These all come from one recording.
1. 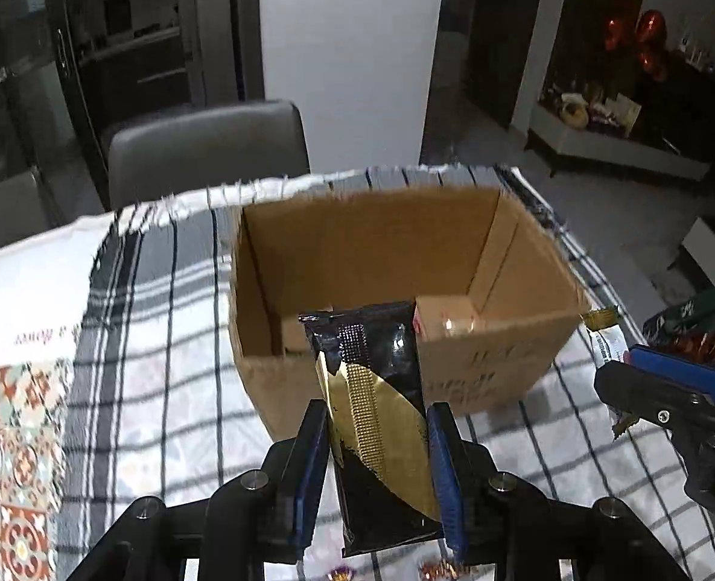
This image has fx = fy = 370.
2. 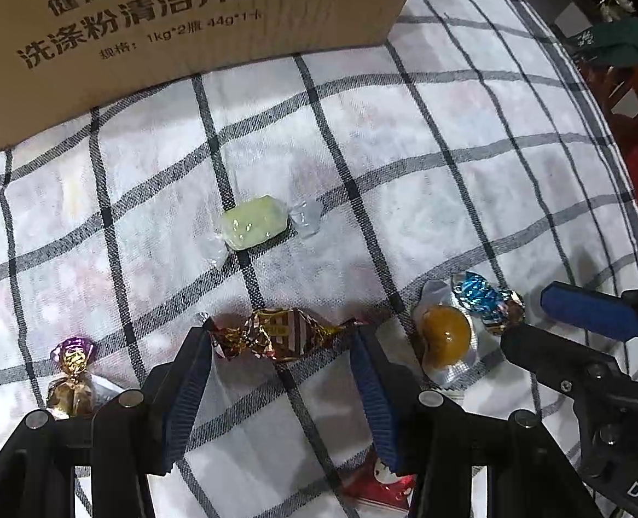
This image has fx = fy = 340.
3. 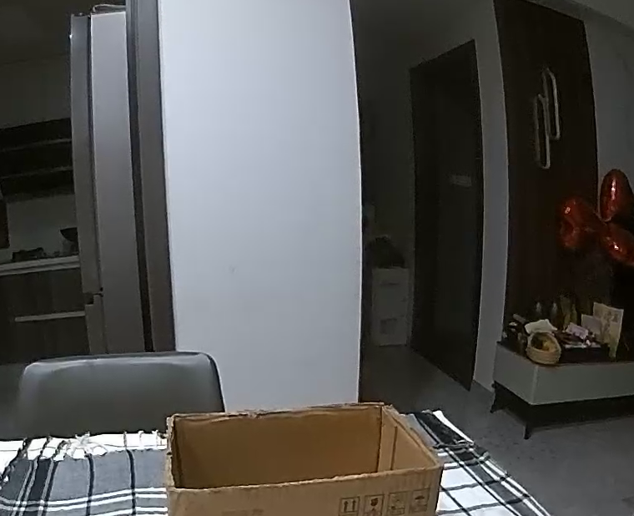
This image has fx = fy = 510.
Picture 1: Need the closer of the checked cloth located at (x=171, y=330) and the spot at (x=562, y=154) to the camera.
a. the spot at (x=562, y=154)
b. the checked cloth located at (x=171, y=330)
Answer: b
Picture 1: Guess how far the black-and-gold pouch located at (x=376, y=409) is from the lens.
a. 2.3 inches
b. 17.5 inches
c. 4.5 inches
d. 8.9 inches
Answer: c
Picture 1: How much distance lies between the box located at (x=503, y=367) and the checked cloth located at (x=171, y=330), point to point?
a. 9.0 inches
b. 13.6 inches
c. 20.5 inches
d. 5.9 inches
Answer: b
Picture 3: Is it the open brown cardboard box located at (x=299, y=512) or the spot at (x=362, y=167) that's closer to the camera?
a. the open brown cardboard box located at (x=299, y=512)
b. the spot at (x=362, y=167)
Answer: a
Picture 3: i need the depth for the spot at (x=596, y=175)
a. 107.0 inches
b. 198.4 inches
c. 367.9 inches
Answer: a
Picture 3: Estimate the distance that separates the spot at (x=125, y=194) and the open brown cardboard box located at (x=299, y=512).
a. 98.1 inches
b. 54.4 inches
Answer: b
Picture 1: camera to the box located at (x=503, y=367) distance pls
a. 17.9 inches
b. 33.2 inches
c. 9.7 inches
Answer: c
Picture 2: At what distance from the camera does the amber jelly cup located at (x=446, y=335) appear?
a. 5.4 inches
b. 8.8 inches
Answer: a
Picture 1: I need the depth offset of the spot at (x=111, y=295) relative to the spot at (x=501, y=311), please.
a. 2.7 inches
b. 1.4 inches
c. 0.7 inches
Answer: a
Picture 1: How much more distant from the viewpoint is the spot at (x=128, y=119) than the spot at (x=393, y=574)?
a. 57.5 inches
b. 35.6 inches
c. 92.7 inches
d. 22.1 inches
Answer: c
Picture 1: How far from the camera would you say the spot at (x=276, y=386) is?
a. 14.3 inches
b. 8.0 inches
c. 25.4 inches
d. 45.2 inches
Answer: b
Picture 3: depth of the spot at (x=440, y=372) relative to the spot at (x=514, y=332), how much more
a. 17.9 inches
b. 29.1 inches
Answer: b
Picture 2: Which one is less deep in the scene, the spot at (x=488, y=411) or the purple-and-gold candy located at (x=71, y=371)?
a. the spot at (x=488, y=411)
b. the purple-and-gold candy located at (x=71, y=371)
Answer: b
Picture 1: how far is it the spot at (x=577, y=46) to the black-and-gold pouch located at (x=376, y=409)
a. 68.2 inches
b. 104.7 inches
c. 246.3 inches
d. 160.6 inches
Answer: b
